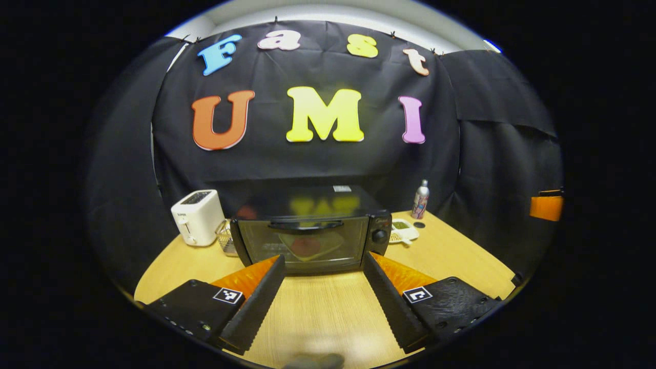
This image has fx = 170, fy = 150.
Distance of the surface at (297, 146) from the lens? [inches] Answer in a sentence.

The depth of the surface at (297, 146) is 25.4 in.

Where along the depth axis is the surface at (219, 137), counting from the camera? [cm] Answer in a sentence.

The distance between the lens and the surface at (219, 137) is 55.3 cm.

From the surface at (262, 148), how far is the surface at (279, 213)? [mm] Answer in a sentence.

The vector from the surface at (262, 148) to the surface at (279, 213) has a length of 423 mm.

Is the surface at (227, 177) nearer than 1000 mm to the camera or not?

Yes

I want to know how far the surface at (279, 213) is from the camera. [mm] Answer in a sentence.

The depth of the surface at (279, 213) is 309 mm.

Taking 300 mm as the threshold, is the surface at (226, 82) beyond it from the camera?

Yes

